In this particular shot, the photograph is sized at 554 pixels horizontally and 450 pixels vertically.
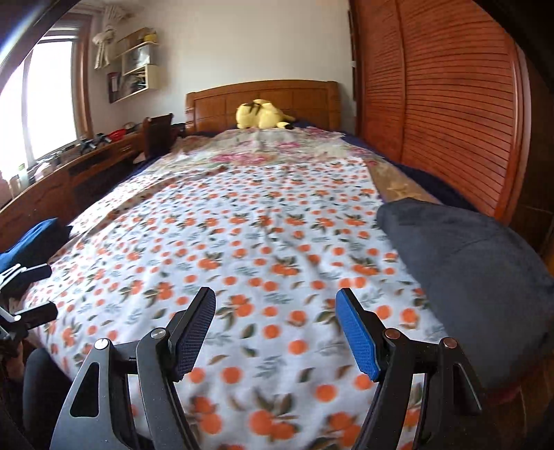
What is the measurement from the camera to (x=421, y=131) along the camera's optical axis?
0.691 metres

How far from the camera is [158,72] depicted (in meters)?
1.497

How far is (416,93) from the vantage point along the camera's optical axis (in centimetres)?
64.9

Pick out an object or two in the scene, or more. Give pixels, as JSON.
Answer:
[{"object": "folded dark garment", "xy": [467, 277]}]

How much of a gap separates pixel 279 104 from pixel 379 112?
958mm

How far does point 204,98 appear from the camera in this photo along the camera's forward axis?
168.7cm

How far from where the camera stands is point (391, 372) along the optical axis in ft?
0.177

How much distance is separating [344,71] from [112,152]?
7.181ft

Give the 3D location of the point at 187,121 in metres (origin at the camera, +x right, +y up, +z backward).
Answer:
(-0.852, 1.066, -1.760)

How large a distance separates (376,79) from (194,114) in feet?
5.261

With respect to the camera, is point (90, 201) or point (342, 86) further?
point (342, 86)

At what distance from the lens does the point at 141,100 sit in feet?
5.337

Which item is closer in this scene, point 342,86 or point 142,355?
point 142,355

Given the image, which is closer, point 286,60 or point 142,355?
point 142,355

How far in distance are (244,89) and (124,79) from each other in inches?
50.09

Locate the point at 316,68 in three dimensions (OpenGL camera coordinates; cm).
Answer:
(38.5, 154.7, -157.7)

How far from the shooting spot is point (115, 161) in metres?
1.326

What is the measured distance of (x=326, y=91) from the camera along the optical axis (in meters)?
1.658
